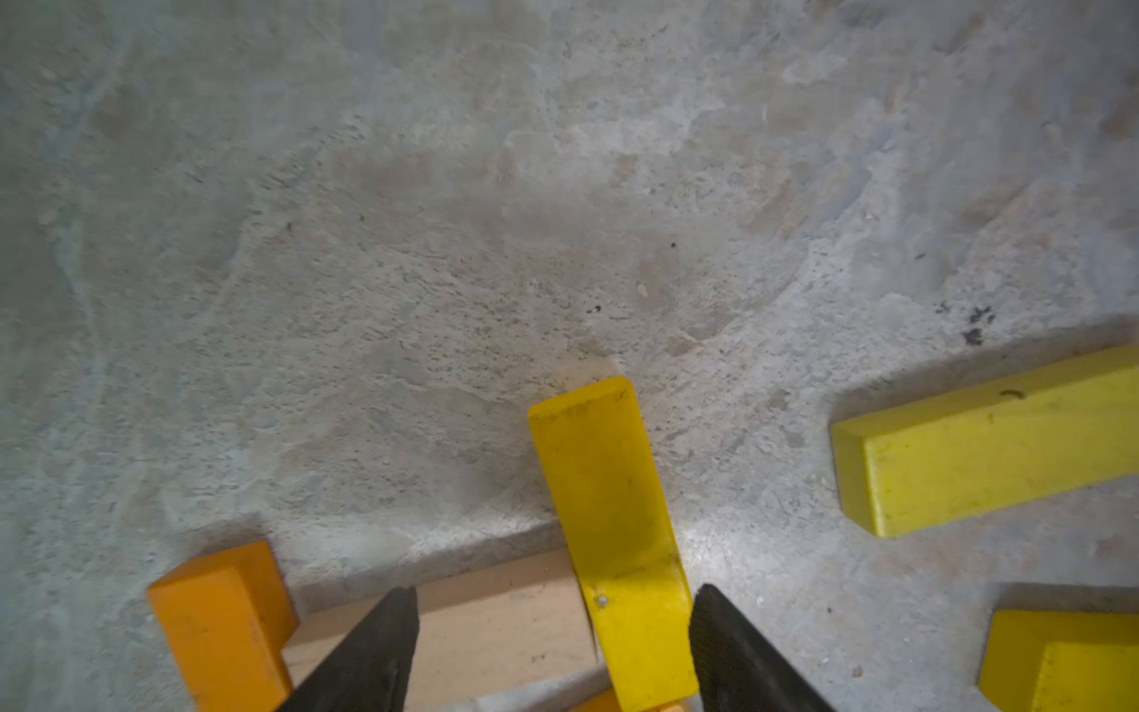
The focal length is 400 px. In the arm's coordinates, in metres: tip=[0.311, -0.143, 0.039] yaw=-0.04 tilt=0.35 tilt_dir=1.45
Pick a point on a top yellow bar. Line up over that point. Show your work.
Top yellow bar: at (990, 446)
Going straight down, the gripper lands at: (550, 535)
Gap right in the picture ≈ 0.119 m
Gap up in the picture ≈ 0.031 m
Picture right, in the arm's axes = (cos(yaw), sin(yaw)) = (cos(-0.04), sin(-0.04)) = (0.999, -0.040)
Picture up, in the arm's axes = (-sin(yaw), cos(yaw)) = (0.040, 0.999)
Move = gap right × picture right + gap up × picture up = 0.119 × (0.999, -0.040) + 0.031 × (0.040, 0.999) = (0.120, 0.026) m
Goal = tip + move = (0.311, -0.143) + (0.120, 0.026) = (0.431, -0.117) m
Distance to move = √(0.120² + 0.026²) = 0.123 m
Lined up already (within 0.02 m)? 0.123 ≥ 0.02, so no
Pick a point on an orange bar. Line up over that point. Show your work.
Orange bar: at (219, 601)
Going straight down, the gripper lands at: (550, 535)
Gap right in the picture ≈ -0.093 m
Gap up in the picture ≈ -0.011 m
Picture right, in the arm's axes = (cos(yaw), sin(yaw)) = (cos(-0.04), sin(-0.04)) = (0.999, -0.040)
Picture up, in the arm's axes = (-sin(yaw), cos(yaw)) = (0.040, 0.999)
Move = gap right × picture right + gap up × picture up = -0.093 × (0.999, -0.040) + (-0.011) × (0.040, 0.999) = (-0.093, -0.007) m
Goal = tip + move = (0.311, -0.143) + (-0.093, -0.007) = (0.218, -0.150) m
Distance to move = √((-0.093)² + (-0.007)²) = 0.093 m
Lined up already (within 0.02 m)? 0.093 ≥ 0.02, so no
